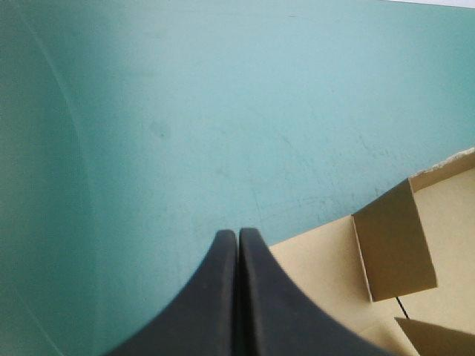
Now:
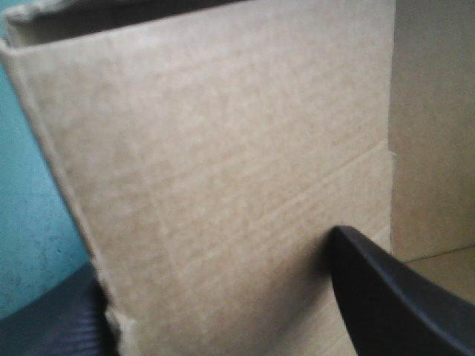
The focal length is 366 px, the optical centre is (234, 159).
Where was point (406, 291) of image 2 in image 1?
on the gripper
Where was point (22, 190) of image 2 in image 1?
[329, 198]
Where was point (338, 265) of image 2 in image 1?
on the gripper
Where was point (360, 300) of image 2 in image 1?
on the gripper
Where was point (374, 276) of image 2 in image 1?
on the gripper
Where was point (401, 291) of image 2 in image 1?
on the gripper
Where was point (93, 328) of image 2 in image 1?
on the gripper
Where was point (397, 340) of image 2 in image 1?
on the gripper
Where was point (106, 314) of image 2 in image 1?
on the gripper
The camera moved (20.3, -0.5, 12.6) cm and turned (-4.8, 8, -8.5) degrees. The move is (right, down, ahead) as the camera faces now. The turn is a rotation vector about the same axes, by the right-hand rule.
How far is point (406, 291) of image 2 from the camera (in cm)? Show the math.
Match in image 1: it moves with the camera, so can't triangulate
Estimated depth ~ 7.9 cm
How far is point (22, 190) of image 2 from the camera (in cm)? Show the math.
Match in image 1: (329, 198)
Lens distortion: small
Corrected for the turn = (329, 198) rotated by (4.8, -8, 8.5) degrees = (271, 176)
Disparity in x = 271 - 22 = 249 px
Pixels from centre = 271 - 234 = 37 px
Depth = (focal length * move right - pixels from centre * move ahead) / disparity = (366 * 20.3 - 37 * 12.6) / 249 = (7429.8 - 466.2) / 249 = 6963.6 / 249 = 28.0 cm
